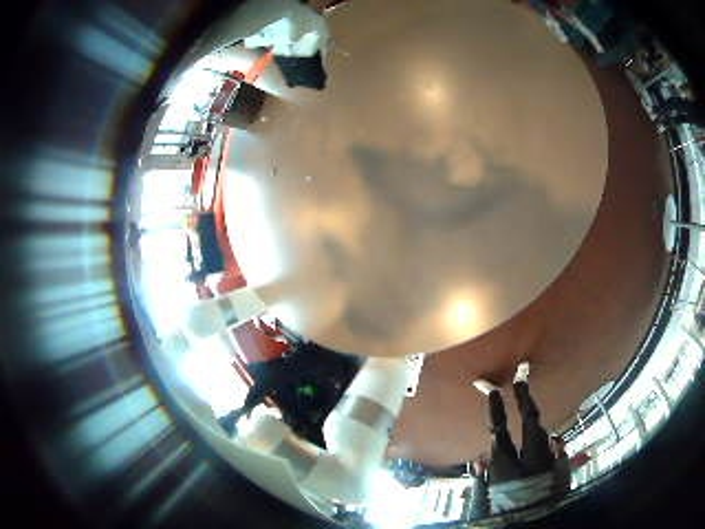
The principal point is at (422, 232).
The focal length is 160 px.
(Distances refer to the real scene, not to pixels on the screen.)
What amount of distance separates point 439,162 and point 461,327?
0.619 feet

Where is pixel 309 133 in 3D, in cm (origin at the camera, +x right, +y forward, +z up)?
(-16.9, 19.0, 14.8)

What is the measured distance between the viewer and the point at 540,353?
2.933 ft

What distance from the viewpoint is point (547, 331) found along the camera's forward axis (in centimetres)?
88.2

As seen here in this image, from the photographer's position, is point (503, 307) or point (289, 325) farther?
point (289, 325)

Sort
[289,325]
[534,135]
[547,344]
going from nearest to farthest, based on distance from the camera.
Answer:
[534,135]
[289,325]
[547,344]

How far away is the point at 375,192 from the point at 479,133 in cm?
13.0

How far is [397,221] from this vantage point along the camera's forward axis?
7.03 inches

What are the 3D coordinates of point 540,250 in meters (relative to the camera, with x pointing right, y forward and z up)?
(0.126, 0.154, -0.018)

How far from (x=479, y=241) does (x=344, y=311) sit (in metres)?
0.20

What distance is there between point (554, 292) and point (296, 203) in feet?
4.30

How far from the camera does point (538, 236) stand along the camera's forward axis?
0.501 ft

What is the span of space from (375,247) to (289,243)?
0.16m

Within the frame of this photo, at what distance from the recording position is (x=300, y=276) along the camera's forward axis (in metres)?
0.22

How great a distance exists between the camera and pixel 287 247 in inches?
8.66

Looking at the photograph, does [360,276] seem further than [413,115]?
Yes

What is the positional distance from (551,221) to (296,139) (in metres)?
0.37

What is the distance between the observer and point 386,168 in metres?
0.17

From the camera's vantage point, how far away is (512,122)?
0.14m

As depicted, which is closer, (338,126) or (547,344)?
(338,126)

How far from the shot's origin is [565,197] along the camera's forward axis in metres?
0.14

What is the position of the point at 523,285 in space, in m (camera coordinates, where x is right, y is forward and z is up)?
(0.110, 0.160, -0.058)

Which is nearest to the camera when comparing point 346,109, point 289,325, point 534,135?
point 534,135
